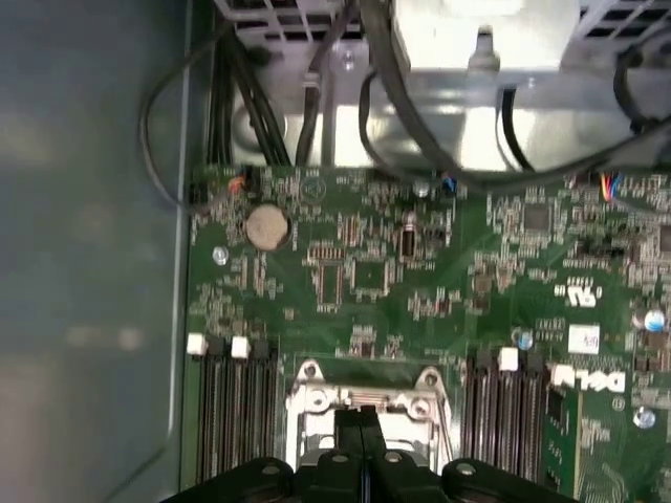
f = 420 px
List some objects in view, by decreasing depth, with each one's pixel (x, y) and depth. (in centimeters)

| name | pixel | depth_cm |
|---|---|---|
| black cable | [311, 101] | 21.1 |
| black cable | [245, 78] | 20.8 |
| silver screw | [348, 58] | 20.7 |
| black cable | [365, 91] | 20.6 |
| silver screw | [220, 255] | 20.1 |
| black cable | [507, 101] | 19.3 |
| silver screw | [421, 189] | 19.1 |
| black memory slot | [468, 420] | 18.6 |
| black memory slot | [511, 384] | 18.2 |
| black cable | [631, 57] | 18.1 |
| black memory slot | [486, 375] | 18.1 |
| silver screw | [645, 418] | 18.0 |
| green motherboard | [525, 333] | 18.0 |
| black memory slot | [534, 373] | 17.2 |
| black cable | [374, 21] | 12.3 |

